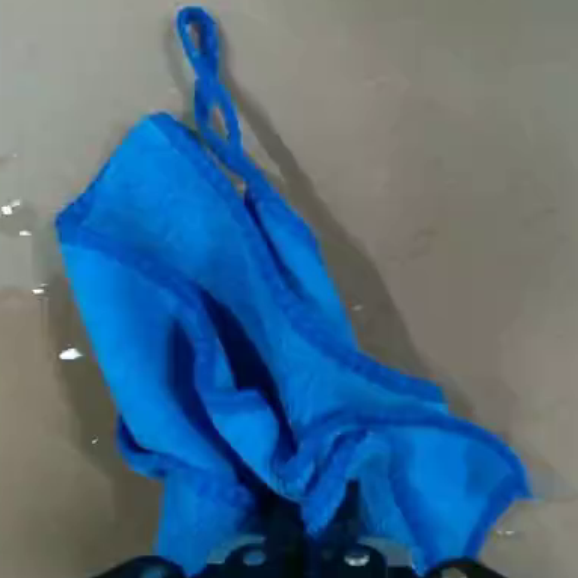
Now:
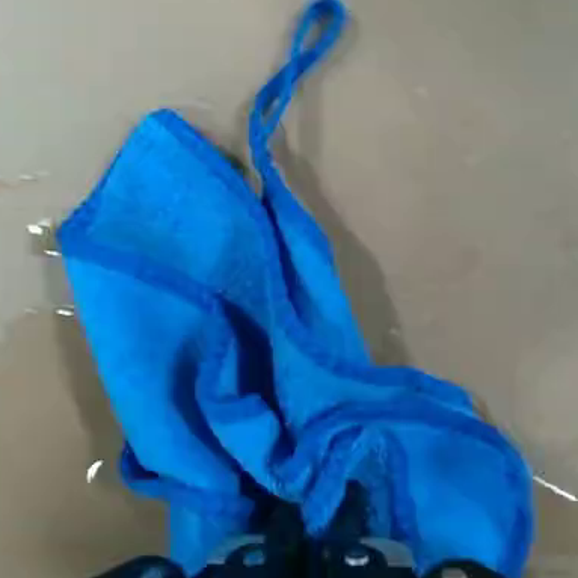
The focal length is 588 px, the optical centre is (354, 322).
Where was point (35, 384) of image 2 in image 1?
[10, 361]
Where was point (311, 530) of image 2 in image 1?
on the gripper
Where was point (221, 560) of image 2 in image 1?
on the gripper
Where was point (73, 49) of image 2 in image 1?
[42, 34]
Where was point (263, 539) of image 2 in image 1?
on the gripper
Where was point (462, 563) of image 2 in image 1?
on the gripper
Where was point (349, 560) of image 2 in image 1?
on the gripper
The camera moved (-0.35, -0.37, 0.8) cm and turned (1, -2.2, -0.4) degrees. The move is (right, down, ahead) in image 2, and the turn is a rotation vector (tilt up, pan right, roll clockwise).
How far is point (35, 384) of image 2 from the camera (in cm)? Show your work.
In image 1: (10, 361)
Lens distortion: small
With the camera's turn undone = (10, 361) rotated by (-1, 2.2, 0.4) degrees = (39, 368)
Shift in y = 368 − 384 = -16 px
Pixels from centre = 368 − 322 = 46 px
Depth = (focal length × move down − pixels from centre × move ahead) / shift = (588 × (-0.37) − 46 × 0.8) / (-16) = (-217.56 − 36.8) / (-16) = -254.36 / (-16) = 15.9 cm
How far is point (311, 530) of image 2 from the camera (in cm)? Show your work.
In image 1: it moves with the camera, so can't triangulate
Depth ≈ 12.5 cm
